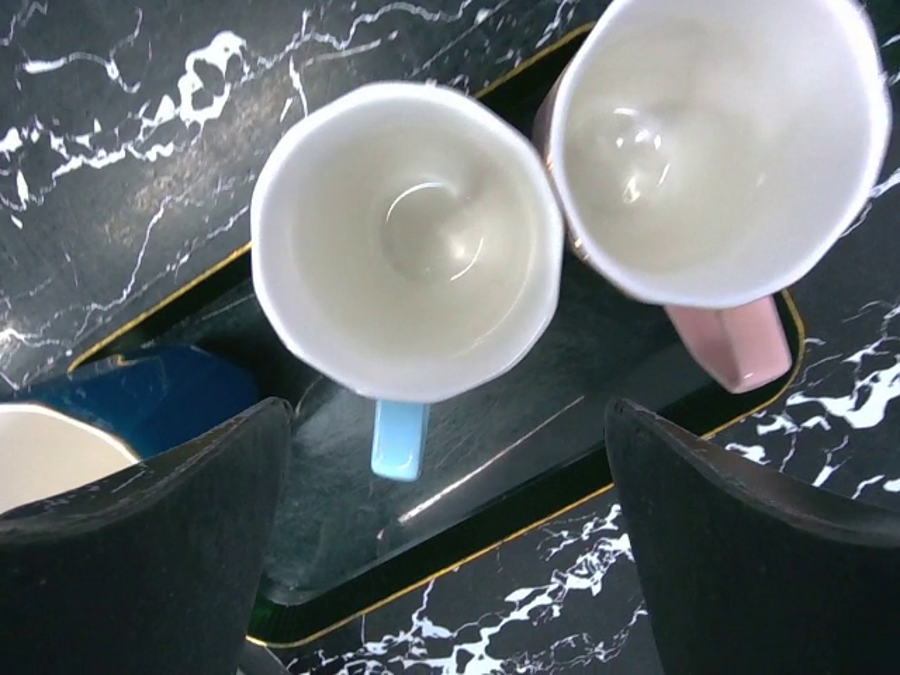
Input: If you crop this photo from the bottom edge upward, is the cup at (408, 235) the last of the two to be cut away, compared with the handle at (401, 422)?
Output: Yes
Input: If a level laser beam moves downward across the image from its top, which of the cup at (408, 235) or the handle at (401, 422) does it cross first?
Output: The cup
